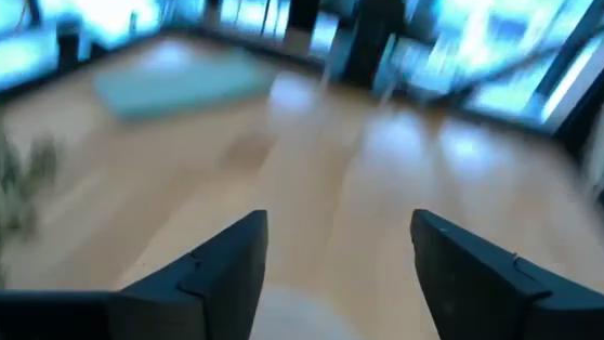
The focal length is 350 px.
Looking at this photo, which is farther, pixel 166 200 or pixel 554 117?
pixel 554 117

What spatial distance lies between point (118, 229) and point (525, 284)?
0.297 m

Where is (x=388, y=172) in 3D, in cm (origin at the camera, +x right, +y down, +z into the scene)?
(10.3, 0.3, 42.1)

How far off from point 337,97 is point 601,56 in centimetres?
40.2

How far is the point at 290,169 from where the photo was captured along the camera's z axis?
39.0 cm

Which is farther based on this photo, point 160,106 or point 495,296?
point 160,106

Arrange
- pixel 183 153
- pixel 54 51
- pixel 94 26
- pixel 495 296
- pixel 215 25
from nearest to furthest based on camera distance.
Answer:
pixel 495 296 < pixel 183 153 < pixel 54 51 < pixel 94 26 < pixel 215 25

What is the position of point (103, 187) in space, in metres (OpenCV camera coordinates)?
(-0.181, 0.016, 0.318)

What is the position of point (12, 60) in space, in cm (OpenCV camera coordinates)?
(-36.5, -13.9, 43.6)

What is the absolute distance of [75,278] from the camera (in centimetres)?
24.8

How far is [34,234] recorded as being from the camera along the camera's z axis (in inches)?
10.57

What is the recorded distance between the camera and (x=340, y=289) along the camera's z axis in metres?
0.282

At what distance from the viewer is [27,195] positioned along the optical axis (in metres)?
0.149

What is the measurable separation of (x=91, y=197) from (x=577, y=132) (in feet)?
2.259

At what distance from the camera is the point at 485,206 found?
40.5 centimetres

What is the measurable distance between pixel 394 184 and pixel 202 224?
0.717ft

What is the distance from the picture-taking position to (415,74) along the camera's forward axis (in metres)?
0.625

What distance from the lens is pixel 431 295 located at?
0.089 metres

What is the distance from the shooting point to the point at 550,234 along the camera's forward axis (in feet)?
1.266

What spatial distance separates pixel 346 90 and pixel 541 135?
339mm

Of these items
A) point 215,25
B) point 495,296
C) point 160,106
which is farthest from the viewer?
point 215,25

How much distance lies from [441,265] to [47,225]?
306mm

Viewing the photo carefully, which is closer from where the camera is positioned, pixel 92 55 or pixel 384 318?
pixel 384 318
